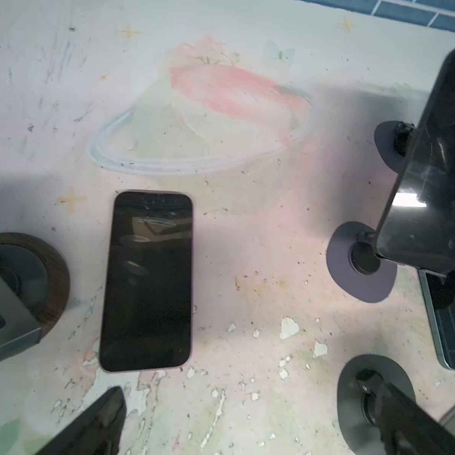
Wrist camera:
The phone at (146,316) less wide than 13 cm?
Yes.
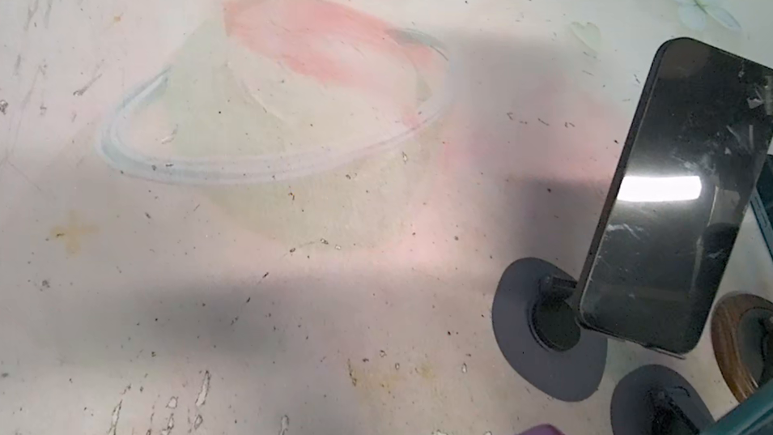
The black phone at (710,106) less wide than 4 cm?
No.
